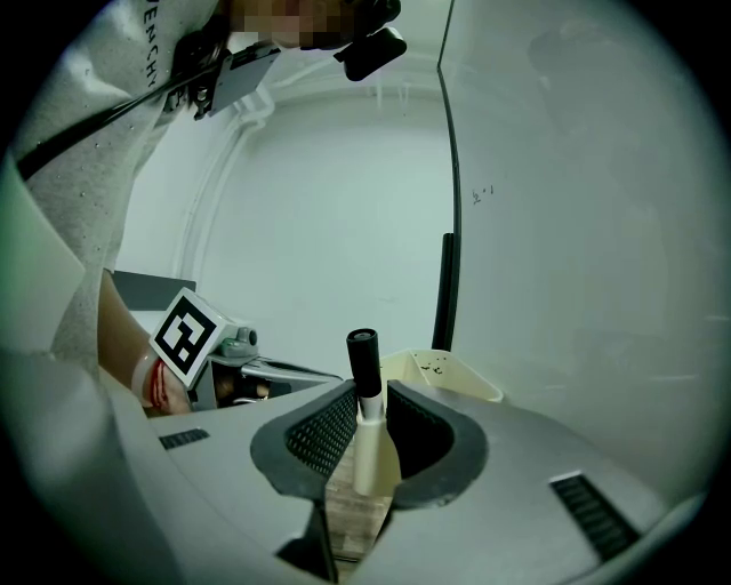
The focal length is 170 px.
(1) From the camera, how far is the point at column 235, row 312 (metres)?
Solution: 1.39 metres
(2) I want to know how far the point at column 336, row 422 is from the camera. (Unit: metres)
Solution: 0.08 metres
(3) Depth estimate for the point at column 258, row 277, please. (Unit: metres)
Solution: 1.39 metres
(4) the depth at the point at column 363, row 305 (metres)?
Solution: 1.30 metres
